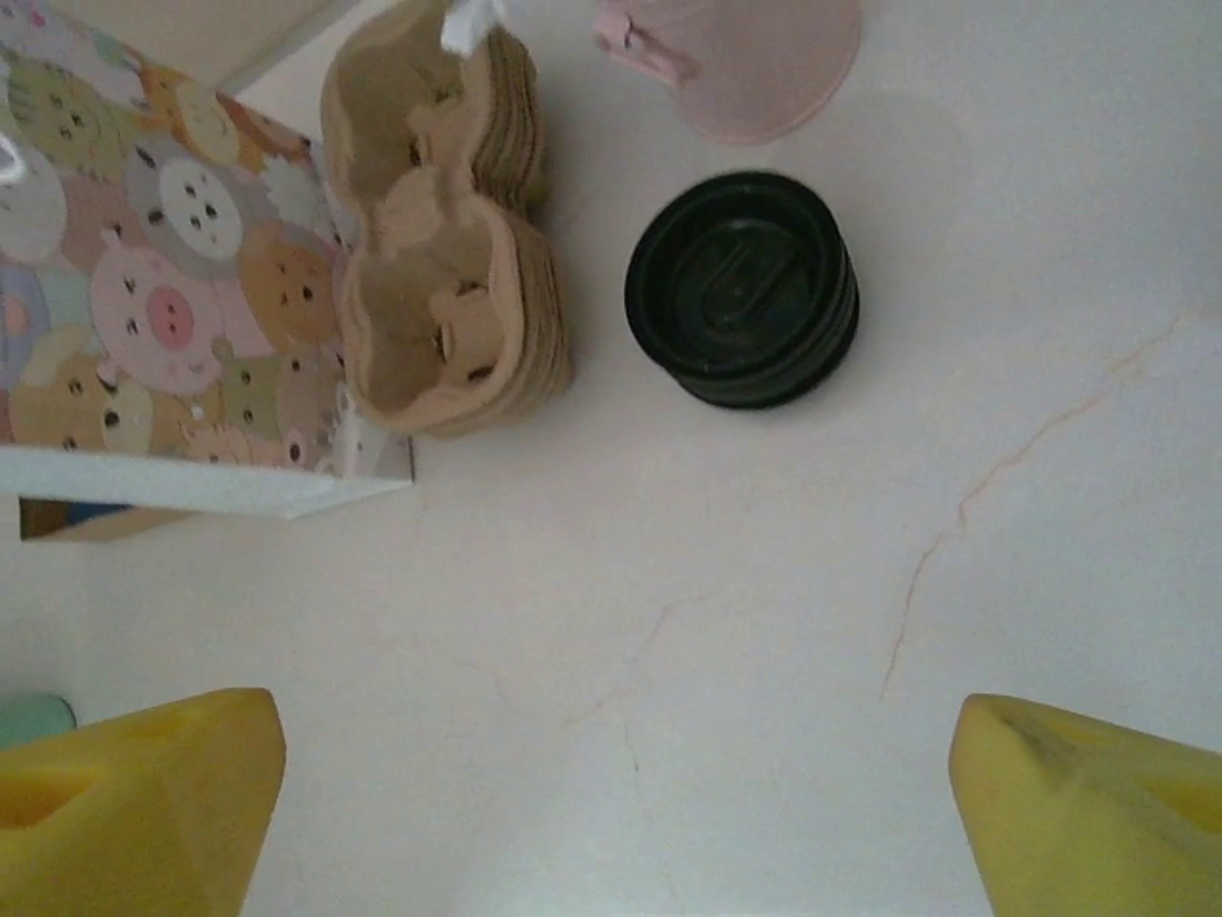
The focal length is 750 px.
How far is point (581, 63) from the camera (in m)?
0.415
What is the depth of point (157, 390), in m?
0.309
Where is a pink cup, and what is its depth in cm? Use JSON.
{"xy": [753, 67], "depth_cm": 30.9}
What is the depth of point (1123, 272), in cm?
28.2
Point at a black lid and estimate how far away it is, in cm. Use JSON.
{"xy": [739, 295], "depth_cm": 31.3}
